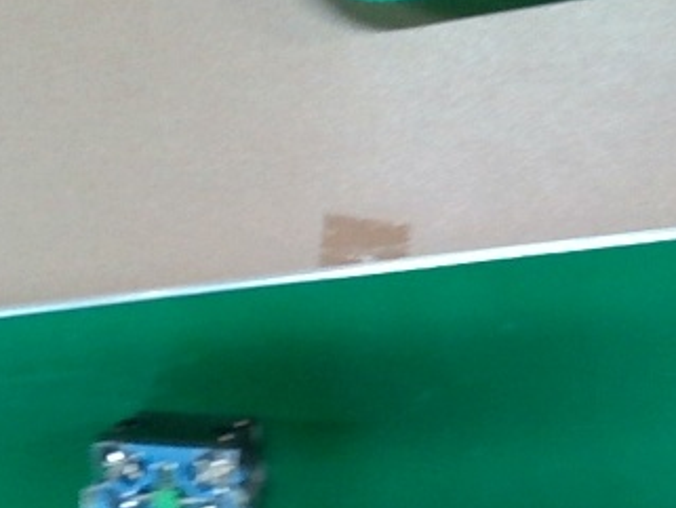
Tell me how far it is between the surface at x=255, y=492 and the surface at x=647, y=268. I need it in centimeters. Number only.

11.1

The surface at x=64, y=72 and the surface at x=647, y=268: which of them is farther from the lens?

surface at x=64, y=72

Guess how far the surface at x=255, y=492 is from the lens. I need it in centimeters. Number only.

20.1

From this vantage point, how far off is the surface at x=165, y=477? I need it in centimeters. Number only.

18.8

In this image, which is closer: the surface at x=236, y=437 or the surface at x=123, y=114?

surface at x=236, y=437

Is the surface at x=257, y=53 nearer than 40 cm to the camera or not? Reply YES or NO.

YES

